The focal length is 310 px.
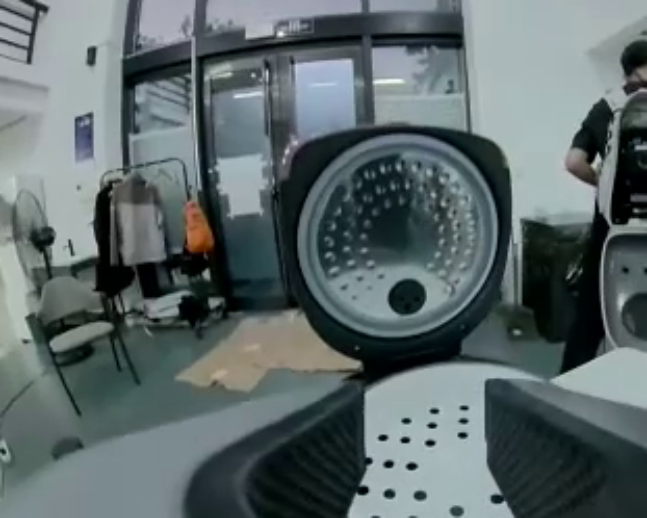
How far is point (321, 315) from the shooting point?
351 mm

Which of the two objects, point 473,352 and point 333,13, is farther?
point 333,13

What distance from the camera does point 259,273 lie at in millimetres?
3155

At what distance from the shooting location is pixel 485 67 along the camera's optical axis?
81.98 inches

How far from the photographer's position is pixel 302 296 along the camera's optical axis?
1.129 ft

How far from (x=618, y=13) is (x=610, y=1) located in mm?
173

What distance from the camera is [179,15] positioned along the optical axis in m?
2.69

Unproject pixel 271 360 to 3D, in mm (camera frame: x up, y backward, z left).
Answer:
(-706, -2232, 376)

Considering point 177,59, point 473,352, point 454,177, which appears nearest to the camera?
point 454,177

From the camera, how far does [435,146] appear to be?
30.0 cm

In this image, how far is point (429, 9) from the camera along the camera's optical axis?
2269mm

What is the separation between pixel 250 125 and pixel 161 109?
101.8 cm

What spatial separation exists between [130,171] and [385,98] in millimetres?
2493

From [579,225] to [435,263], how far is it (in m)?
1.95

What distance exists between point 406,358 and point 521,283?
7.279ft

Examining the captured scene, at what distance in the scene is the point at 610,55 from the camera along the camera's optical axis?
172.4 cm

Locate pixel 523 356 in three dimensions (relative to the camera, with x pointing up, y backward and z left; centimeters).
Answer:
(-66.4, -169.8, -123.0)

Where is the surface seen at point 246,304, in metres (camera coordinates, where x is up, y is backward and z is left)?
(-0.453, -3.231, 0.769)

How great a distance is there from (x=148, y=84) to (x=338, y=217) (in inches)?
141.87

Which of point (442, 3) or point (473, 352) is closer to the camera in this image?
point (473, 352)

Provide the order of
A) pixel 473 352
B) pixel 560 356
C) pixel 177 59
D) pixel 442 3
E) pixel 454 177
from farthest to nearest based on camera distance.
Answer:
pixel 177 59 > pixel 442 3 > pixel 473 352 > pixel 560 356 > pixel 454 177

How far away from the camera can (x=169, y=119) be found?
9.744ft

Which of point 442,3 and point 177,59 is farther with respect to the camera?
point 177,59
